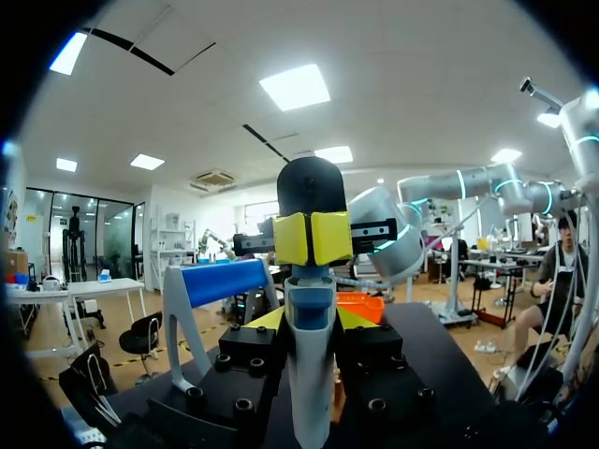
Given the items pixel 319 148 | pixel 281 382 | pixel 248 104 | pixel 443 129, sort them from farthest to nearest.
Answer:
pixel 319 148, pixel 443 129, pixel 248 104, pixel 281 382

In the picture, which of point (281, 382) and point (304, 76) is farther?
point (304, 76)

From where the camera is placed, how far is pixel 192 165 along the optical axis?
3134 millimetres

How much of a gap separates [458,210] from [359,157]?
3.82 m

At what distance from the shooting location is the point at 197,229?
15.811ft

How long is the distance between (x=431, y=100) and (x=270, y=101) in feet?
6.29

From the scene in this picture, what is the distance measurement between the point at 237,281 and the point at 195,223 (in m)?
5.04

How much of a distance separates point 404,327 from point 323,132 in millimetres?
2724

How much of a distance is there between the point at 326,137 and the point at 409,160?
1.93m

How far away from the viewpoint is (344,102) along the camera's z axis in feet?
6.31

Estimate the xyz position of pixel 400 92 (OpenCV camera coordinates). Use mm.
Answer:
(1009, -1580, 1618)

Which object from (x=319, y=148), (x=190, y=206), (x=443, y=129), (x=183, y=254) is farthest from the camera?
(x=190, y=206)

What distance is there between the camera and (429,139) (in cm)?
257.1

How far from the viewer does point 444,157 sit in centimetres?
313.0

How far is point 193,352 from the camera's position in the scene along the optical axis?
0.736 ft

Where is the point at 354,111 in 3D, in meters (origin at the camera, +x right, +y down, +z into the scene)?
(0.561, -1.527, 2.096)

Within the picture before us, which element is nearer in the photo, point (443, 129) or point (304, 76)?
point (304, 76)

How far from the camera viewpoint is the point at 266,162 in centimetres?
353.6

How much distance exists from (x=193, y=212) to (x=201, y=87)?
4053 mm

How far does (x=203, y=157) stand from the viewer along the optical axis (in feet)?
9.63

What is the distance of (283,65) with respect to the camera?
4.334ft

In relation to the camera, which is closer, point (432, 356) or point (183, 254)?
point (432, 356)

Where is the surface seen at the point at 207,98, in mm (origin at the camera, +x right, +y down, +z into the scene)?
(-1113, -1483, 1584)
